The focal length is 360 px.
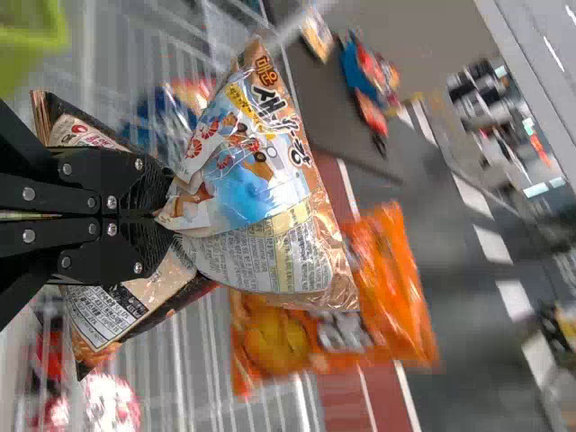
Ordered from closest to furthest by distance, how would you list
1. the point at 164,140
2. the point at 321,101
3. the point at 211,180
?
the point at 211,180 < the point at 164,140 < the point at 321,101

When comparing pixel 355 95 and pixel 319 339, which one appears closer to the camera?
pixel 319 339

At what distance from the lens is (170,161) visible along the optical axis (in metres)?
0.51

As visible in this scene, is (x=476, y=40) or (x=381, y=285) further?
(x=476, y=40)

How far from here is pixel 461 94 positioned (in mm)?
6253

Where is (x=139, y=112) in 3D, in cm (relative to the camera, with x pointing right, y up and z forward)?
(-23.6, 15.7, 54.6)

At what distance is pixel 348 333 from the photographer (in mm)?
340

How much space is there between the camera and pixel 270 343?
0.36m

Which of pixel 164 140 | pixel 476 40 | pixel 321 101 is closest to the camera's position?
pixel 164 140

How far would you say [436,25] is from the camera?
179.4cm

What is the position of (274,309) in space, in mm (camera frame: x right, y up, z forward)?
(-19, -100, 370)

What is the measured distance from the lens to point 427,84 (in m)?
2.13

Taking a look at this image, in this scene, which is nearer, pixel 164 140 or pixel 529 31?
pixel 529 31

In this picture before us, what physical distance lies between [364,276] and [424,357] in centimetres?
9.0

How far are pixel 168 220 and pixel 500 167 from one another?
7.32 m

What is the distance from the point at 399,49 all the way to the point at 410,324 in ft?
6.37

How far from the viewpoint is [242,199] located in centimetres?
15.6

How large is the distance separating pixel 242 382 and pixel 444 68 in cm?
214.8

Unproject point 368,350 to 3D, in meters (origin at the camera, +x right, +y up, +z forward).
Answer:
(0.073, -0.131, 0.339)

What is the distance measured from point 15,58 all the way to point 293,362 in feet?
1.33

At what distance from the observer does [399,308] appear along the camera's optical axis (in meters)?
0.33

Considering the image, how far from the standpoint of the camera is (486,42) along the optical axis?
187.1 centimetres

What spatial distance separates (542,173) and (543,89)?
7822mm
